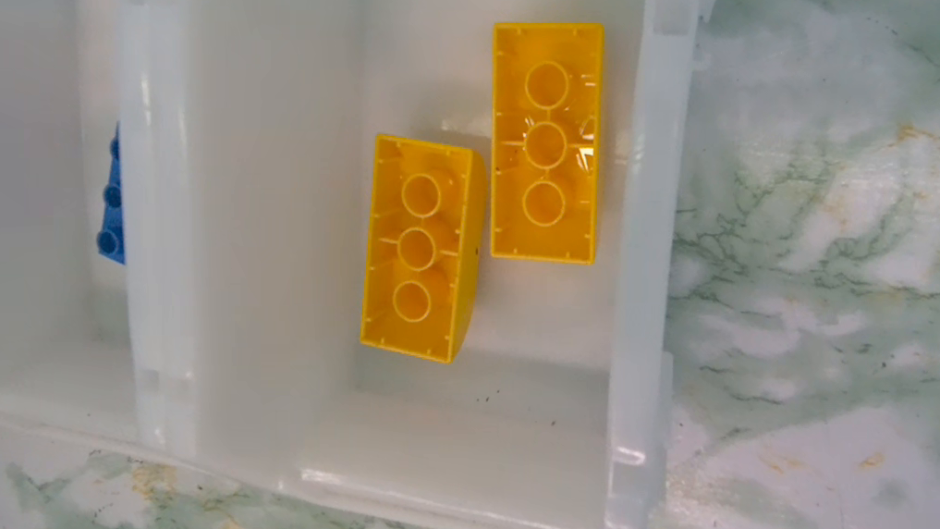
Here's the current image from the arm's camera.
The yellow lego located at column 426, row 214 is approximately 3.5 centimeters in width.
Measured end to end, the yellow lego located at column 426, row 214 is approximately 6.3 centimeters.
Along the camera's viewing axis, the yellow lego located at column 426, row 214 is 19.1 centimeters out.
